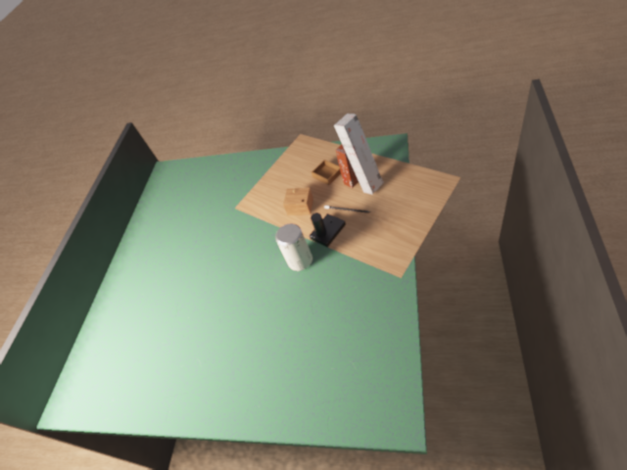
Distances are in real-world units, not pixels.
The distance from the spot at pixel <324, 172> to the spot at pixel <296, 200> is 16.5 centimetres.
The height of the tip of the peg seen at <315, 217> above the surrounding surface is 6.7 centimetres.
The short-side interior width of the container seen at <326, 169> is 5.8 centimetres.
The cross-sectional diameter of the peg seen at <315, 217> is 3.0 centimetres.
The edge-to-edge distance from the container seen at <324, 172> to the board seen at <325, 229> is 12.1 centimetres.
